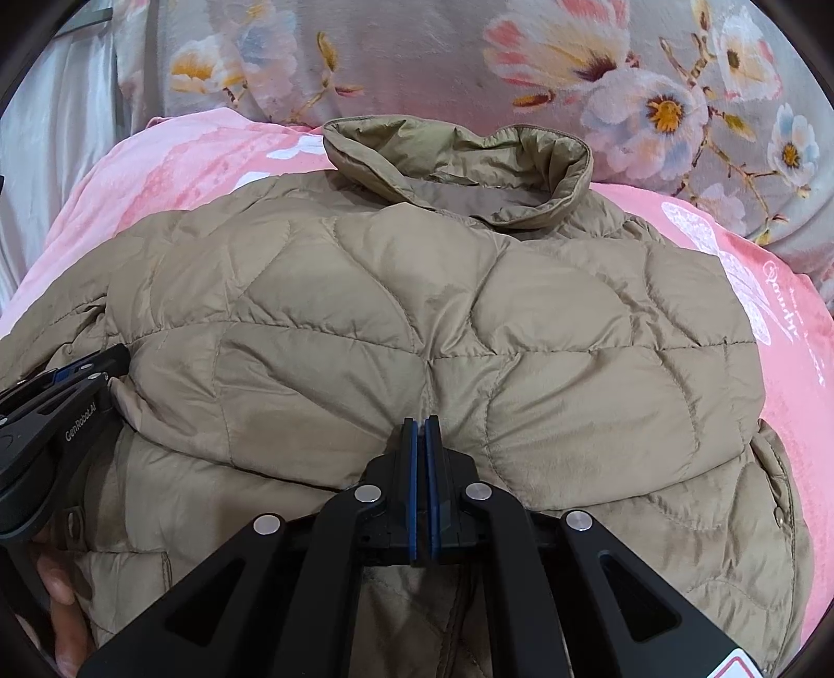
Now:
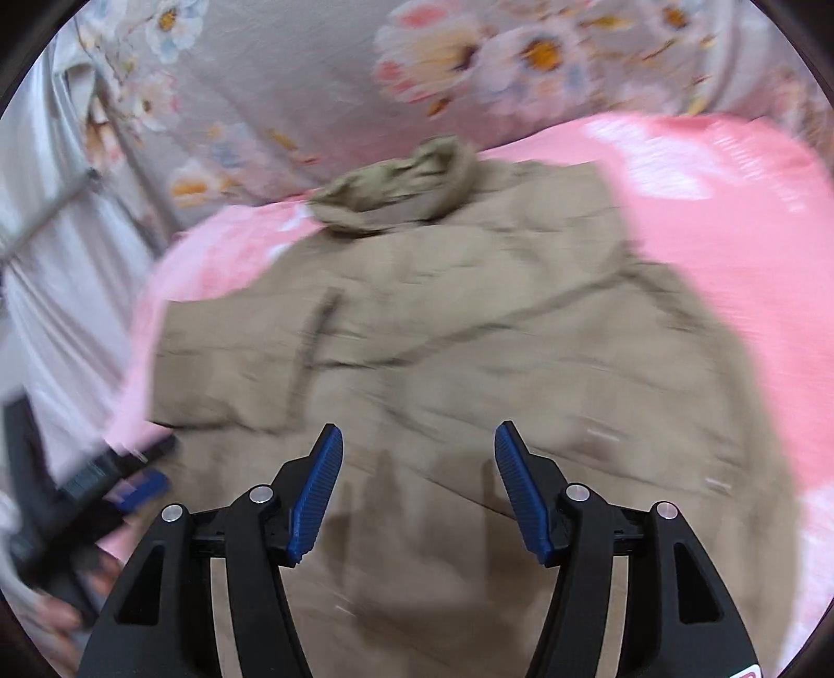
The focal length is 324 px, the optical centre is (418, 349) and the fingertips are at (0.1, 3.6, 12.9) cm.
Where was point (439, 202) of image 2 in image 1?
[540, 214]
